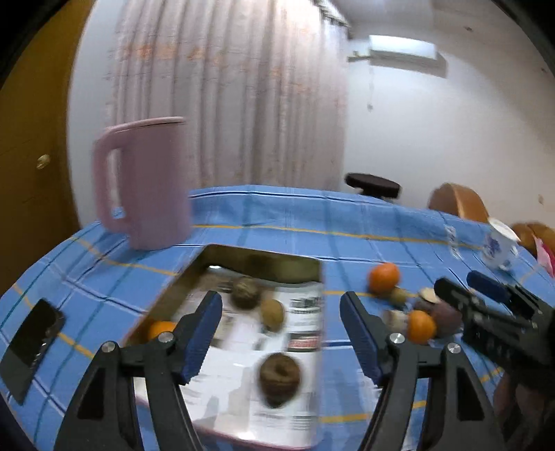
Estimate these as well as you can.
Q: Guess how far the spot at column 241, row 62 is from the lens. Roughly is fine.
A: 36 inches.
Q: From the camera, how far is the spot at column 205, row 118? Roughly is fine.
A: 37 inches.
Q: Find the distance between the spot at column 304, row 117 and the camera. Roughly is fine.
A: 64 inches.
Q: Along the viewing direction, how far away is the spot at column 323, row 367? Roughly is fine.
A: 6 inches.
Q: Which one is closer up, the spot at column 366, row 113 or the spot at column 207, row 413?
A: The spot at column 207, row 413.
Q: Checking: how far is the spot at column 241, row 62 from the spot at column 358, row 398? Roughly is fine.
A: 56 inches.
